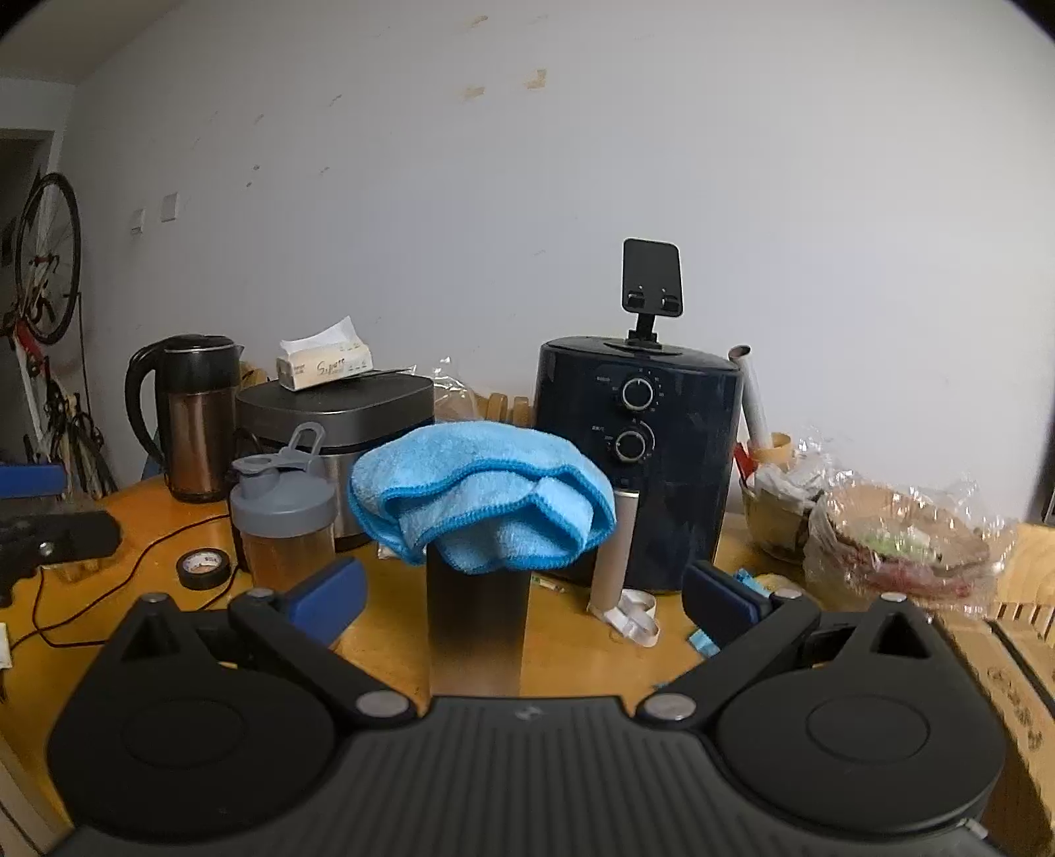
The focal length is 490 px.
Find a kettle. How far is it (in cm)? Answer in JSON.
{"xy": [196, 370], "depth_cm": 63.7}
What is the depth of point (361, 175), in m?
0.97
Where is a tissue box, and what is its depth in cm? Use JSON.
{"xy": [320, 364], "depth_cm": 61.3}
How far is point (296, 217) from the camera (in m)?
1.04
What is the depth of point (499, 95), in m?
0.85
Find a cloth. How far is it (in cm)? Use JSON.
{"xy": [500, 495], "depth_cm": 23.5}
